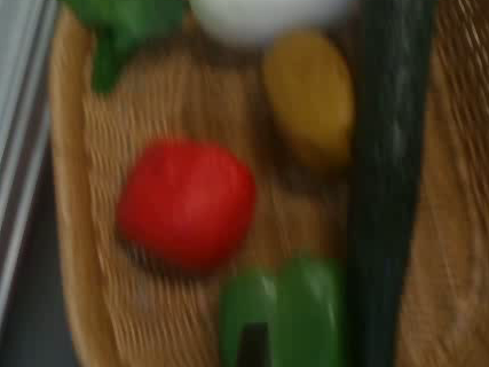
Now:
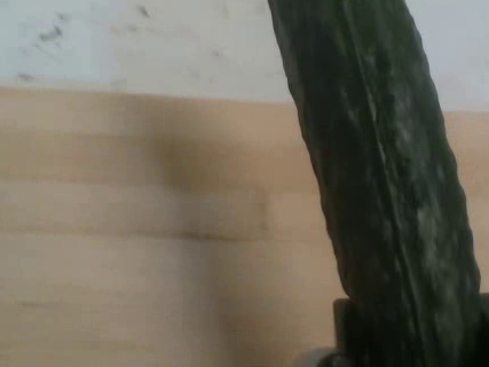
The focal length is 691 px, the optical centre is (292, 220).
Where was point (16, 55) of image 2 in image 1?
out of view
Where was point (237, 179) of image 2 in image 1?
out of view
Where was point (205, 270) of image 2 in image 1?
out of view
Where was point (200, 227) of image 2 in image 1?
out of view
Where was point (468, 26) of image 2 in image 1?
out of view
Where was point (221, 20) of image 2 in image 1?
out of view
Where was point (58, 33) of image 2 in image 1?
out of view
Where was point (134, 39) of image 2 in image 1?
out of view
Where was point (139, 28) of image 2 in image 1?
out of view
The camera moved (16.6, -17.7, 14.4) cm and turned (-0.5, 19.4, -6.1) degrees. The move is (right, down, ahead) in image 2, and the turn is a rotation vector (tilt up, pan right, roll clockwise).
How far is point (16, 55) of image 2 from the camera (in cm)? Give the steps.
Match in image 1: out of view, so can't triangulate
Depth ≈ 32.3 cm
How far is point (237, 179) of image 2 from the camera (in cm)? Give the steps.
Match in image 1: out of view, so can't triangulate
Depth ≈ 30.5 cm
